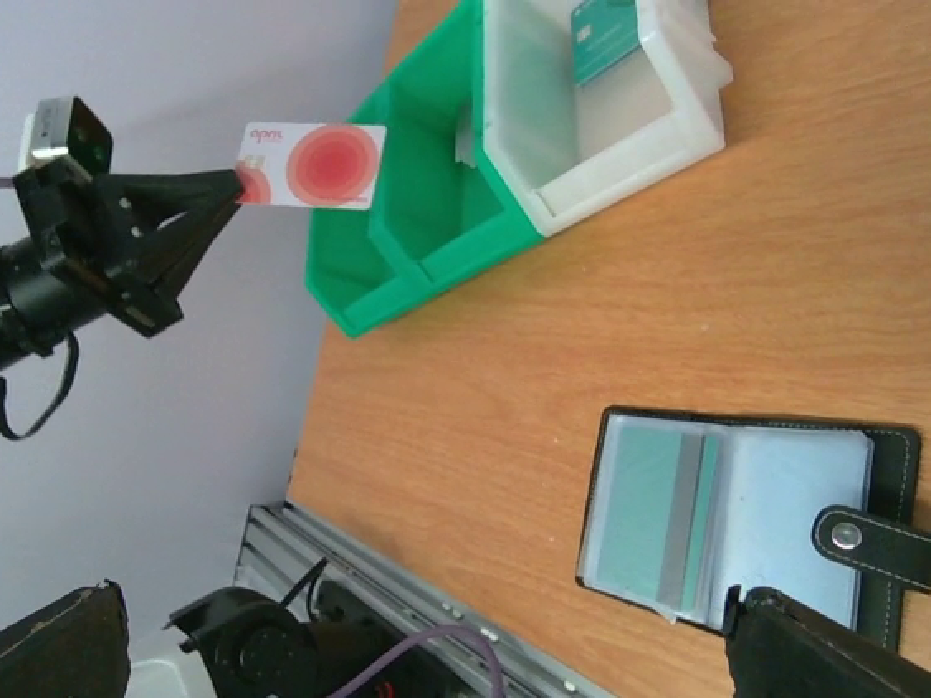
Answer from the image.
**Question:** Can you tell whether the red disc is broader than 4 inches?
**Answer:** no

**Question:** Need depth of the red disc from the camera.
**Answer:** 14.5 inches

